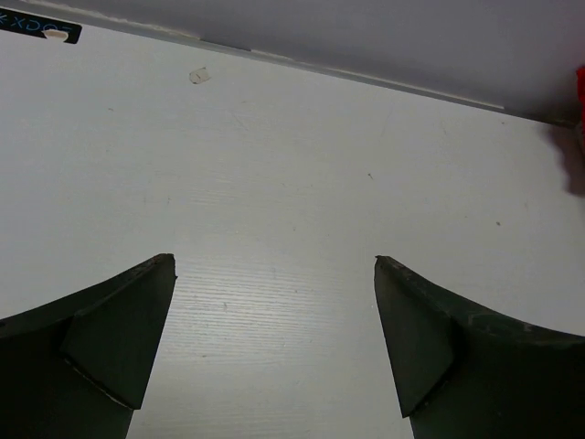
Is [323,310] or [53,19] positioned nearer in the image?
[323,310]

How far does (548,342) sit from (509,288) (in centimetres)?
49.6

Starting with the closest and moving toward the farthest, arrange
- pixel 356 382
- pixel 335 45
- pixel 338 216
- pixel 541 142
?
pixel 356 382 < pixel 338 216 < pixel 335 45 < pixel 541 142

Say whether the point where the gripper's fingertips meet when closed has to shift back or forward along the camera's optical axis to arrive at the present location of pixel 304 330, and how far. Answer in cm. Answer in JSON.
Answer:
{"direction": "forward", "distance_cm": 23.4}

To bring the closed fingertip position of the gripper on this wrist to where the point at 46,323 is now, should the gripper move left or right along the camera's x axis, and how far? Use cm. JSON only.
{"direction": "left", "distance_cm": 4.7}

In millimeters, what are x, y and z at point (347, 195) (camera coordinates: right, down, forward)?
(81, -36, 466)

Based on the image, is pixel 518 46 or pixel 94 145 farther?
pixel 518 46

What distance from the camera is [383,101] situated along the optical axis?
550mm

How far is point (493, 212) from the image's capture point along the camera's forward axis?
522 mm

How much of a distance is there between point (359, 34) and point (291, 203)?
0.285 meters

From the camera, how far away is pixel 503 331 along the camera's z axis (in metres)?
0.070

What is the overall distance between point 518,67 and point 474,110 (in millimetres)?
90

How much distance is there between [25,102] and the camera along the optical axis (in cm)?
39.9

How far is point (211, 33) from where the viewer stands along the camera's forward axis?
0.520 m

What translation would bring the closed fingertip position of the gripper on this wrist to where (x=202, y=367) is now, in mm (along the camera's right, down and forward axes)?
(-75, 122, 194)

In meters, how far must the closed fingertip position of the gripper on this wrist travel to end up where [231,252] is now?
0.252

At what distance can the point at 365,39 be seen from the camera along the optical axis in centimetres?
53.1

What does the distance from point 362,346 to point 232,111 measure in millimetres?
330

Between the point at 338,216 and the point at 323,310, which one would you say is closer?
the point at 323,310

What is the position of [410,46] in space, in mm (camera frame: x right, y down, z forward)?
(190, -268, 540)

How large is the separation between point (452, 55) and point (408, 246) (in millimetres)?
325

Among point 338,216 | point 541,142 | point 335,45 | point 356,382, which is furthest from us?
point 541,142

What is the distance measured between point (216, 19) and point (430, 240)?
424 millimetres

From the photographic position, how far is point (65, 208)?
367 millimetres

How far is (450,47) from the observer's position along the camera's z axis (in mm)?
541

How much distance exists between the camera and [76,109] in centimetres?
41.3

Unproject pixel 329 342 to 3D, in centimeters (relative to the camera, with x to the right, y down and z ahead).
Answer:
(4.7, 12.8, 38.5)
